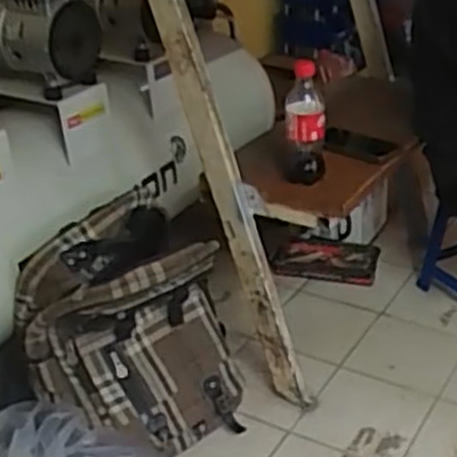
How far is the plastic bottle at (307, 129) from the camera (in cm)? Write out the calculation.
Endpoints: (304, 58), (306, 185)
True size ≈ 19.8 cm
Apparent size = √((306 − 304)² + (185 − 58)²) = 127 px
Focal length ≈ 810 px
Distance = focal length × true size ÷ apparent size = 810 × 19.8 ÷ 127 = 126.3 cm
